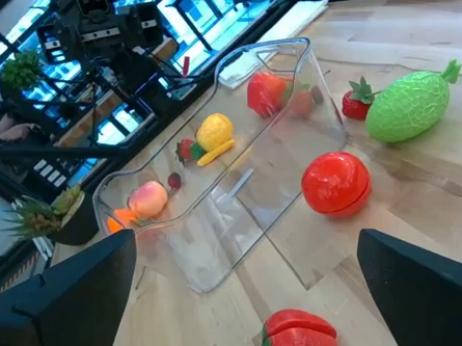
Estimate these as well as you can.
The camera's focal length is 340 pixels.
In this picture, the green fruit at column 409, row 105 is positioned, with respect to the red ball, to the right.
Increasing the gripper's distance from the red strawberry at column 358, row 98 requires a lateral move to the left.
